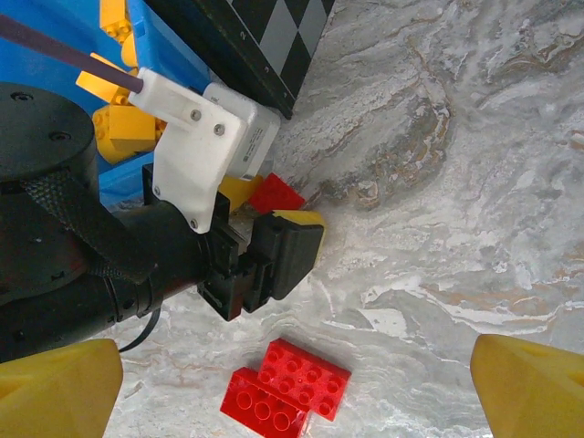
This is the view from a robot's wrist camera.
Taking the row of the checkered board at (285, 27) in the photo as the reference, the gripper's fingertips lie below it.
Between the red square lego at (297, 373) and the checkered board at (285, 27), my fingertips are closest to the red square lego.
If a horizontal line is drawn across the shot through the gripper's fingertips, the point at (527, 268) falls above it.
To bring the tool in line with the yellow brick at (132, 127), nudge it left.
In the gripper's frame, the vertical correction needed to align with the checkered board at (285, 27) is 8.8 centimetres up.
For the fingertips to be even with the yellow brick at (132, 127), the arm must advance 25.3 centimetres.
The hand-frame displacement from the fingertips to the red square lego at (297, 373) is 0.2 centimetres right, 14.2 centimetres down and 11.9 centimetres forward.
